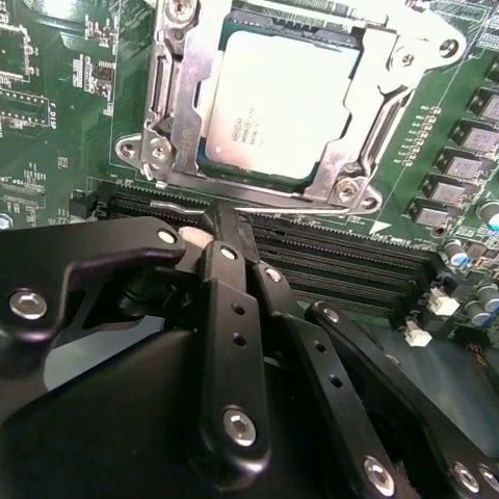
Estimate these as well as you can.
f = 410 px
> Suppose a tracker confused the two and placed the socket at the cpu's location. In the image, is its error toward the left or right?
Right.
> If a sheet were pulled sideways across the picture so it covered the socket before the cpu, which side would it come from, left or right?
Left.
